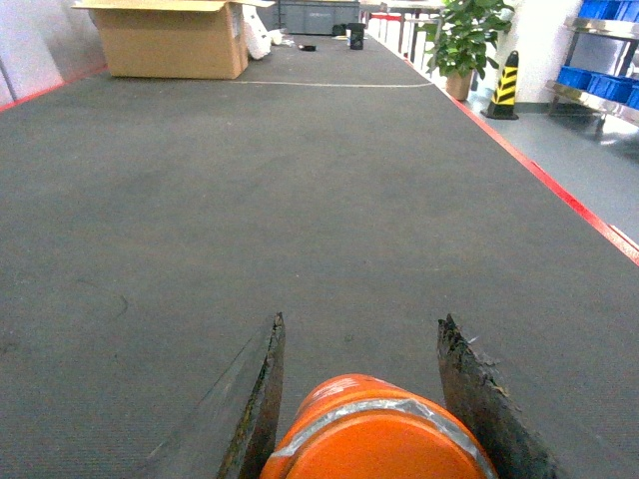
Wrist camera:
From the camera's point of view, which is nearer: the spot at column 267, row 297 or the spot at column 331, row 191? spot at column 267, row 297
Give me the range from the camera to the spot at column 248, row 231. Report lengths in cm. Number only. 58.6
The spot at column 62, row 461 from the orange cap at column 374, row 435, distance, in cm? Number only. 34.2
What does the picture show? It shows a gripper's dark fingers around an orange rounded object, above a large dark grey mat in an indoor space with a box, a plant and shelving in the background.
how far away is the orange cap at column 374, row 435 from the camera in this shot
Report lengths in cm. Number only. 6.4
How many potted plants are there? There is one potted plant.
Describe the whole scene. A wide dark grey floor mat with red edging stretches away from the camera, with an orange rounded object with a silvery band between two dark gripper fingers at the bottom. A cardboard box stands at the far left, and a leafy potted plant and a black and yellow striped post stand at the right. Metal shelving with blue bins is at the right edge.
